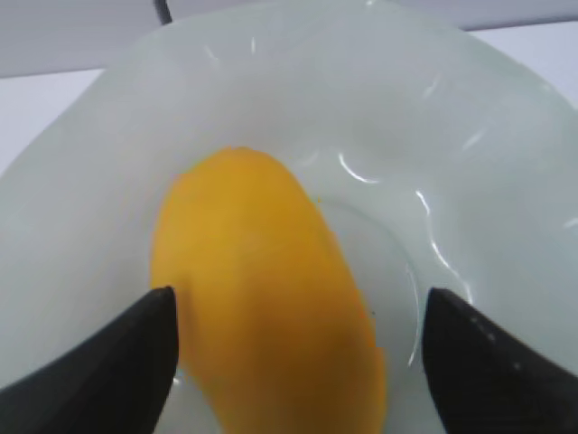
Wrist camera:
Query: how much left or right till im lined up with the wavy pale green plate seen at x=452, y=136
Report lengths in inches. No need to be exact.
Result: Right by 2 in.
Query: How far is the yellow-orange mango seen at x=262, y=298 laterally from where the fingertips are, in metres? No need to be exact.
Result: Left by 0.01 m.
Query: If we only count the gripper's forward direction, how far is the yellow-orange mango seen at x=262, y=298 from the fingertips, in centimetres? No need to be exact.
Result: About 1 cm.
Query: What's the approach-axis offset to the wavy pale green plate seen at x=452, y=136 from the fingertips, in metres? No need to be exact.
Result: About 0.06 m.
